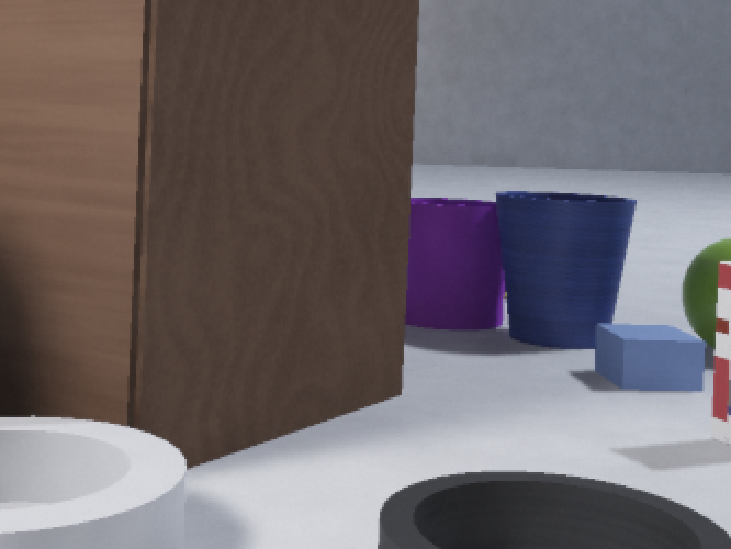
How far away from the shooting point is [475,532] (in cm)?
34.3

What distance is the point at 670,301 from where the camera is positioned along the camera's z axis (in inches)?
35.32

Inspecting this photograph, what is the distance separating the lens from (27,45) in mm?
404

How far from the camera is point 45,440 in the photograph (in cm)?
37.1

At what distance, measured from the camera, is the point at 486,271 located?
727 mm

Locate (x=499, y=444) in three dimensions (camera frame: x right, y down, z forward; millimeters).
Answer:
(55, 70, 469)

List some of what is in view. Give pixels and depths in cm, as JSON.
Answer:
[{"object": "mug", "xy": [455, 264], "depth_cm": 71.9}]

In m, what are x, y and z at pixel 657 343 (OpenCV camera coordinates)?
(0.151, 0.035, 0.578)

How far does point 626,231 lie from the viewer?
0.679 meters

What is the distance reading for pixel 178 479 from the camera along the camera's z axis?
1.078 ft

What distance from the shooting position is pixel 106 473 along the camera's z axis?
1.189 feet
